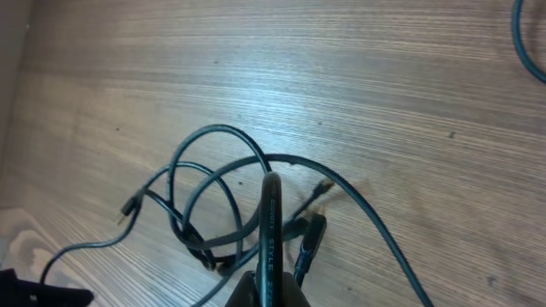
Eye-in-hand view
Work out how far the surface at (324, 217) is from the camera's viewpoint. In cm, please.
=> about 35.1 cm
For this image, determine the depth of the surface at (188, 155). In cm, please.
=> about 45.5 cm
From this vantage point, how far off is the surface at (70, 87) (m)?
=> about 0.615 m
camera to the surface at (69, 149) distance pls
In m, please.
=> about 0.599 m
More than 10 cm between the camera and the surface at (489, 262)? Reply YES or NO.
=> YES
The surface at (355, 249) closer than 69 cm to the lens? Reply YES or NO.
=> YES
